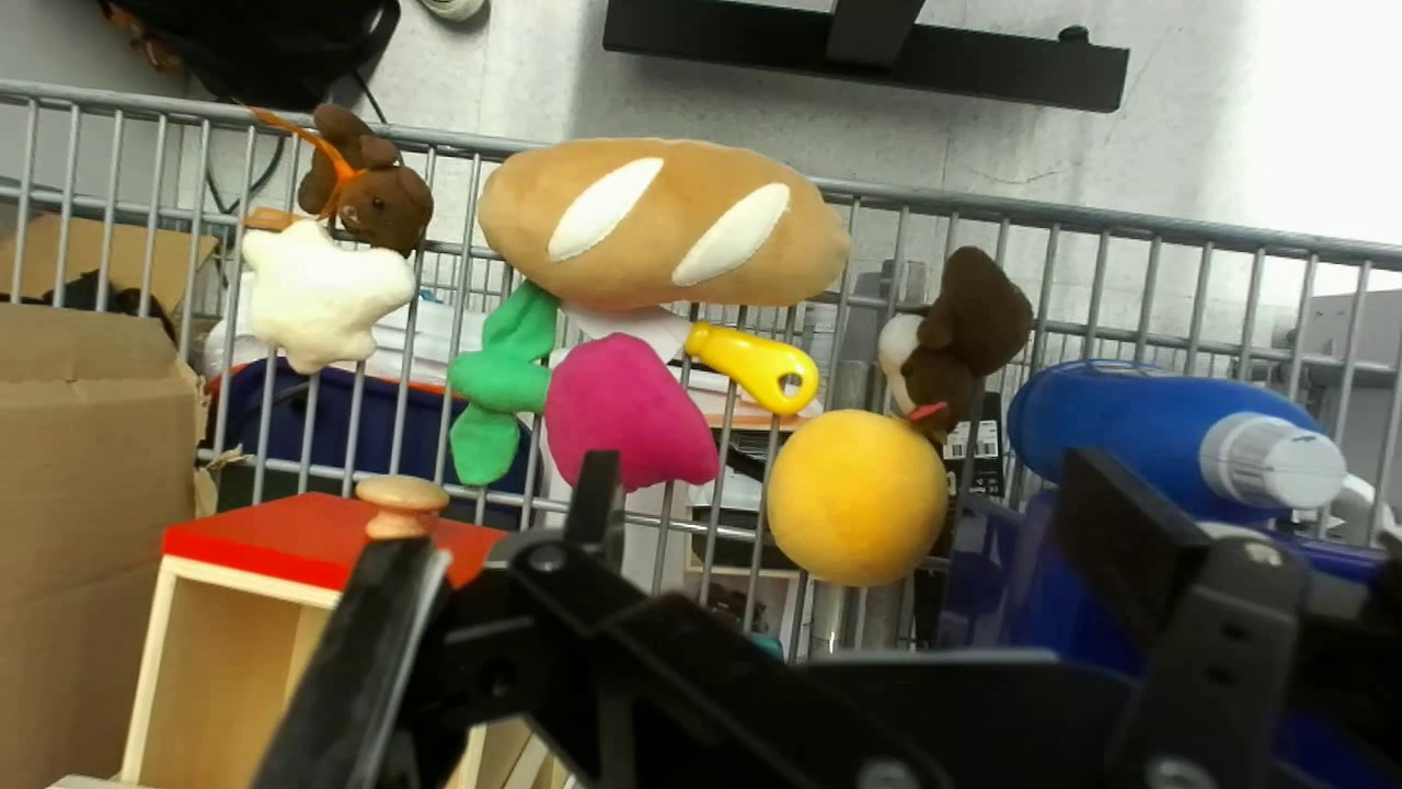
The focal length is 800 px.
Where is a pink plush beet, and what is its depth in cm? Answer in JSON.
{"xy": [628, 410], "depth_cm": 29.9}
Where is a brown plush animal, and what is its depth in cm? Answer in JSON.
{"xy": [970, 329], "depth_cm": 29.1}
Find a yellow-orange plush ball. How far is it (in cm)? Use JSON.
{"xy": [857, 499], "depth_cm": 28.1}
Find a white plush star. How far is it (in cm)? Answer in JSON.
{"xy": [322, 294], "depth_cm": 31.7}
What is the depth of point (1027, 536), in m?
0.213
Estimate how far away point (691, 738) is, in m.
0.085
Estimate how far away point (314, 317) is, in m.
0.319
